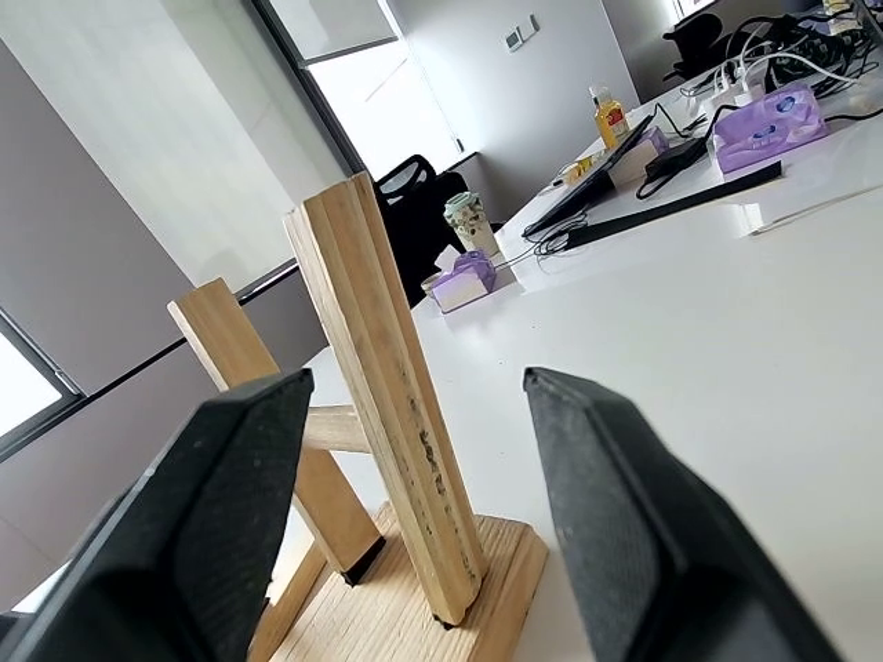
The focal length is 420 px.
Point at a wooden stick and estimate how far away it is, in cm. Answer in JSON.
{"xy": [338, 235], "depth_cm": 15.9}
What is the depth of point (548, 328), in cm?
50.0
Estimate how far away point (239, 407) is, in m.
0.08
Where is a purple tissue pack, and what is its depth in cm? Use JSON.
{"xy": [782, 120], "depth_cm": 55.5}
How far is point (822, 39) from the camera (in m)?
0.62
